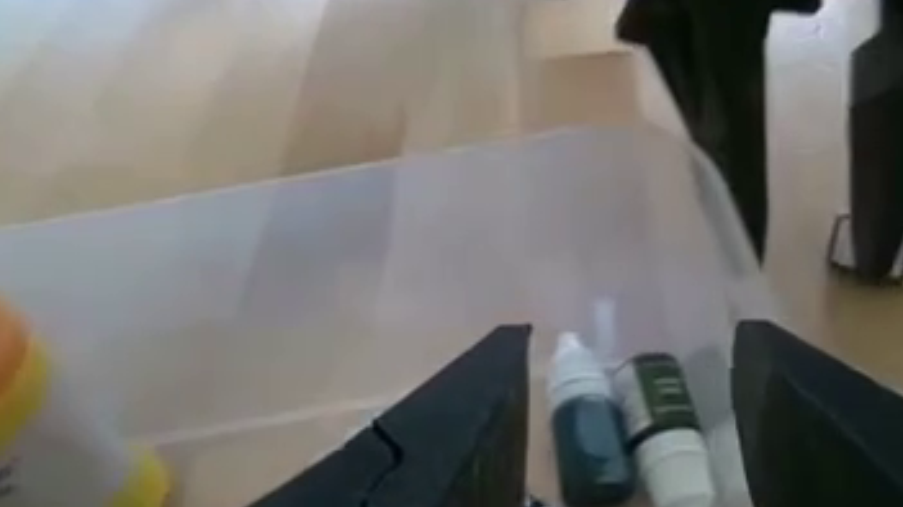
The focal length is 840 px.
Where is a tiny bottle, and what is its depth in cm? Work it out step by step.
Pixel: (587, 423)
Opposite edges: (553, 425), (622, 415)
Span in pixels = sqrt((622 - 553)^2 + (425 - 415)^2) = 70 px
True span ≈ 1.8 cm
Depth = focal length * true span / span in pixels = 840 * 1.8 / 70 = 21.6 cm
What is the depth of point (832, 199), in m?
0.28
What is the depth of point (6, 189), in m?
0.33
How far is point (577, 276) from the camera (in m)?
0.27
